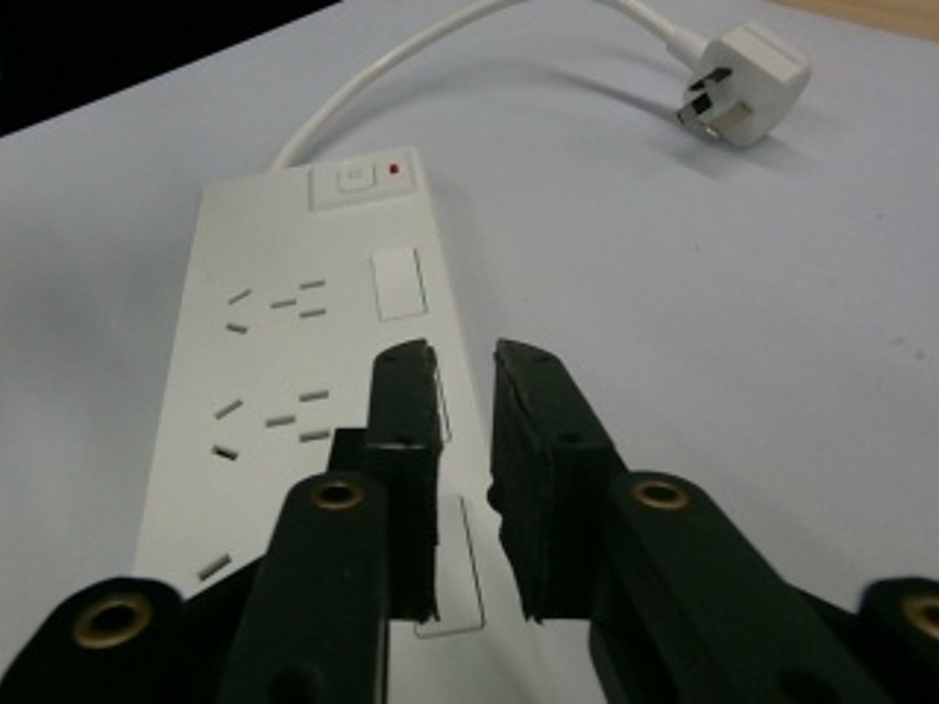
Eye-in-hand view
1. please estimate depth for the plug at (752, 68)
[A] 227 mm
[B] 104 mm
A
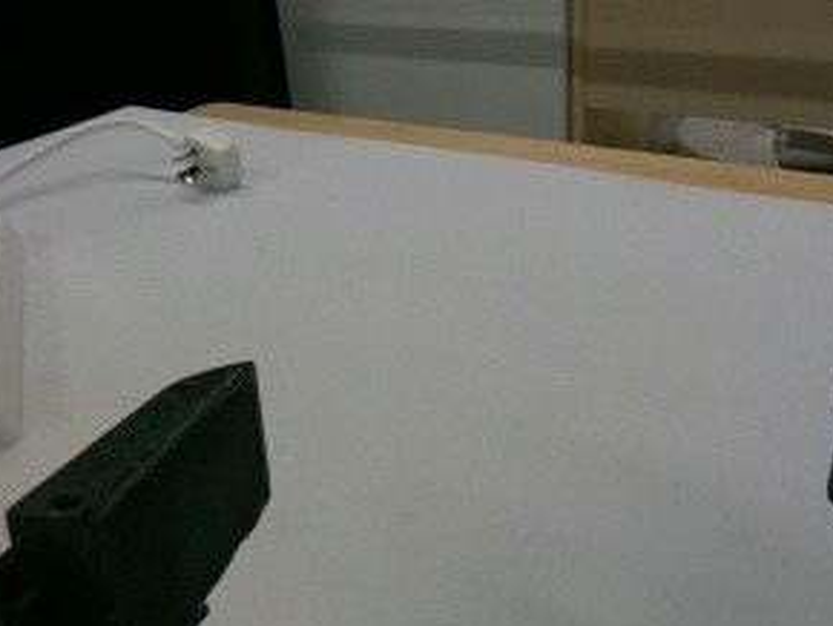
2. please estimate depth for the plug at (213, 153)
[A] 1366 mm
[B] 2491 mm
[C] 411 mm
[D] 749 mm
C
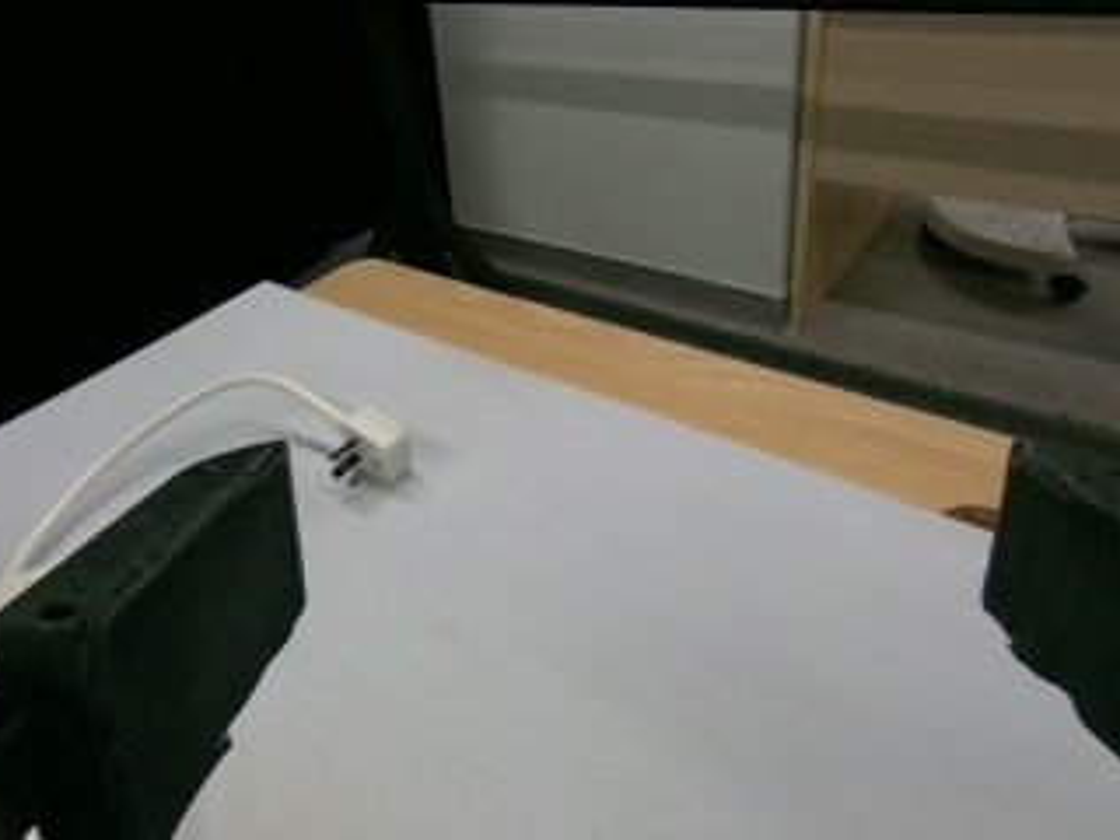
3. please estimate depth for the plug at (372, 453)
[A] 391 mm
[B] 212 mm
A
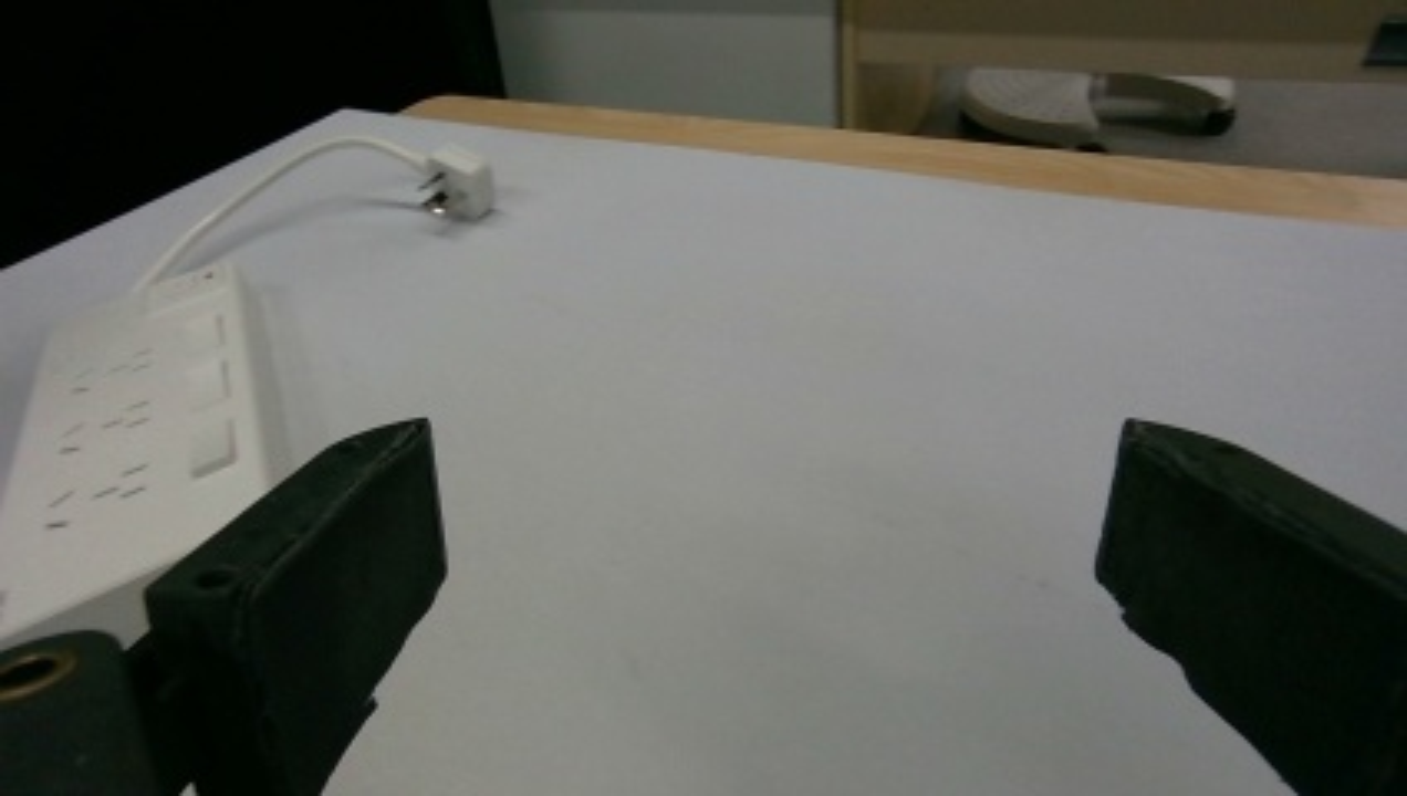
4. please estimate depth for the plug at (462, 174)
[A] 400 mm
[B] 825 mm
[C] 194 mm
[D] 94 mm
A
